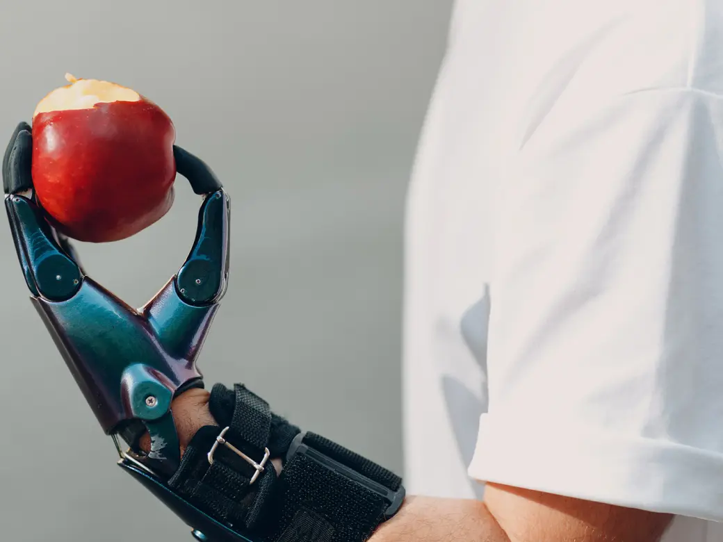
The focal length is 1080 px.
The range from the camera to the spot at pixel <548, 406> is 47.7 cm.
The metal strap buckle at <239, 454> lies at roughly 53.3 cm from the camera.
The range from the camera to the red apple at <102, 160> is 52.1 cm.
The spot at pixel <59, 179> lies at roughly 52.0 cm from the camera.
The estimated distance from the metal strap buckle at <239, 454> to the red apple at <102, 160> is 15.9 cm.
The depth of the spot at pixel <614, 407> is 46.7 cm.
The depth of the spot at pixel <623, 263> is 46.8 cm.
